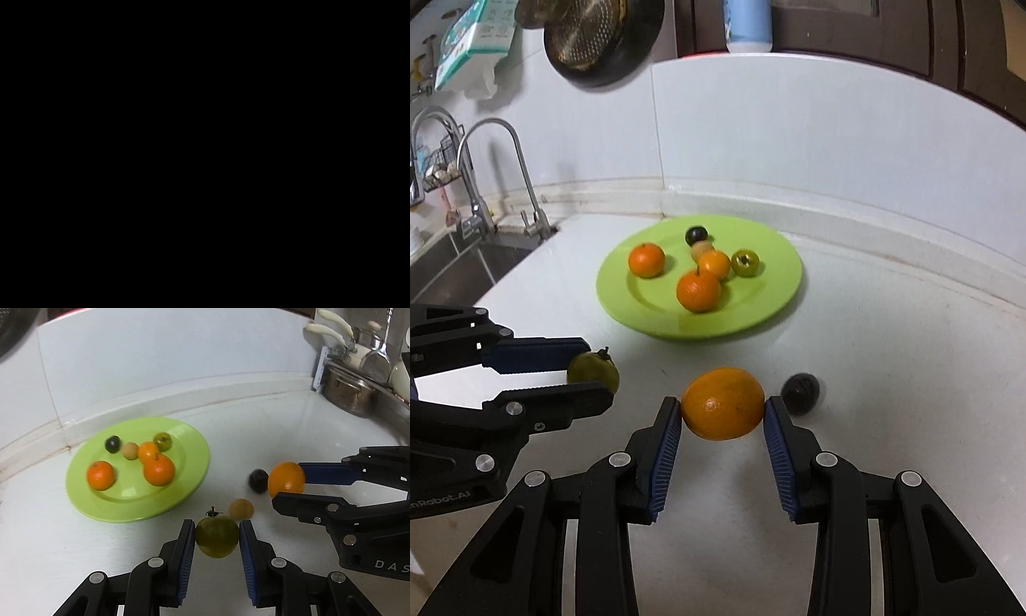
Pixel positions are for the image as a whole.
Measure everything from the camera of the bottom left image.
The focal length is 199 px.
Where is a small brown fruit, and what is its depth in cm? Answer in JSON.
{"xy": [241, 509], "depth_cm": 21.2}
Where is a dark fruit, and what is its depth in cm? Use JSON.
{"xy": [258, 480], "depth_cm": 24.1}
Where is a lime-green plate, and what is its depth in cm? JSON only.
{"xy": [186, 436], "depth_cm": 31.0}
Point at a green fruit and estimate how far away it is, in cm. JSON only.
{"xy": [217, 536], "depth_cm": 11.4}
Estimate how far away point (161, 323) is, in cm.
26.9
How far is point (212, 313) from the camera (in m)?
0.294
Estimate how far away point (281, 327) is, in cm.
38.3
